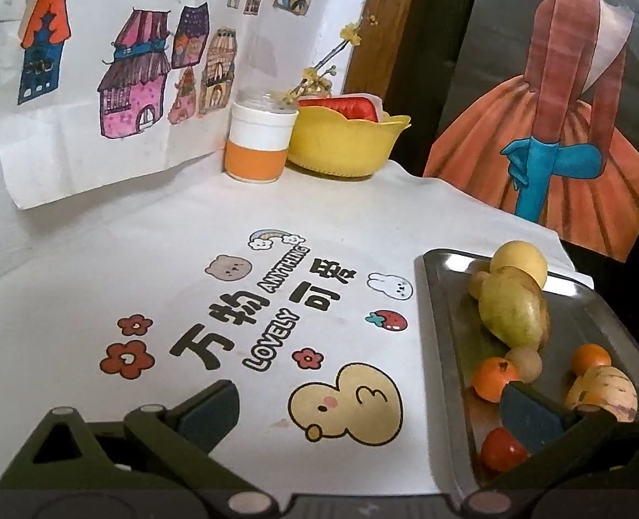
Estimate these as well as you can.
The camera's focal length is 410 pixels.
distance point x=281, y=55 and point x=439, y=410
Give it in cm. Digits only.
54.4
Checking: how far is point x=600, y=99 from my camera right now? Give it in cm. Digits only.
73.0
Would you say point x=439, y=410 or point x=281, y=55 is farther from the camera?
point x=281, y=55
